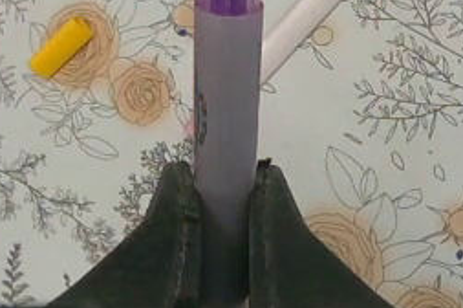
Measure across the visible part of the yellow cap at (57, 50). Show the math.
Physical size ≈ 3.1 cm
Edge pixels: (36, 72), (85, 23)
Size in pixels = √((85 - 36)² + (72 - 23)²) = 69 px
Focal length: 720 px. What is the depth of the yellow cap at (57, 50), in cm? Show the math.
Distance = focal length · physical size / size in pixels = 720 · 3.1 / 69 = 32.3 cm
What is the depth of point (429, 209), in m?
0.259
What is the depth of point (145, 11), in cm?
31.5
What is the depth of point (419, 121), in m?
0.266
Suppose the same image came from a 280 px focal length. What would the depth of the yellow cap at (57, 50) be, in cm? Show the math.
Distance = focal length · physical size / size in pixels = 280 · 3.1 / 69 = 12.6 cm
